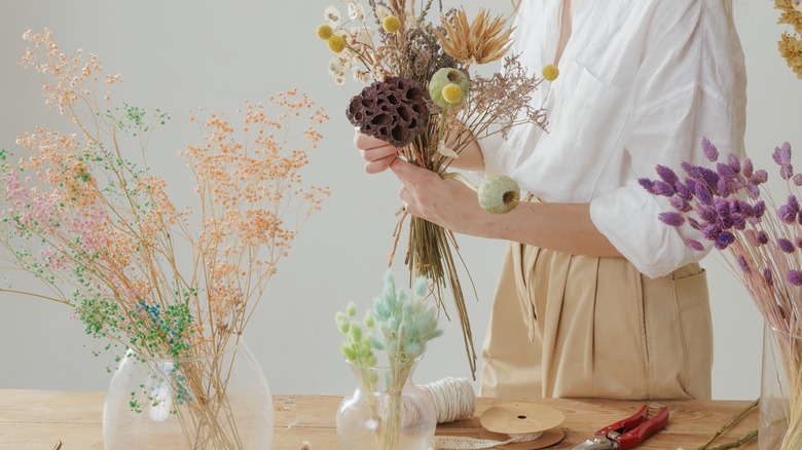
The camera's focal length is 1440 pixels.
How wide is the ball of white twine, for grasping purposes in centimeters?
9

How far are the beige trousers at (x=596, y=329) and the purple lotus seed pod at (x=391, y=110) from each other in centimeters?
60

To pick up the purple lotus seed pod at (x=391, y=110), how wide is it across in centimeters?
11

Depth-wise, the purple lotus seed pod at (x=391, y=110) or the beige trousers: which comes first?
purple lotus seed pod

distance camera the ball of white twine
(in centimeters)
203

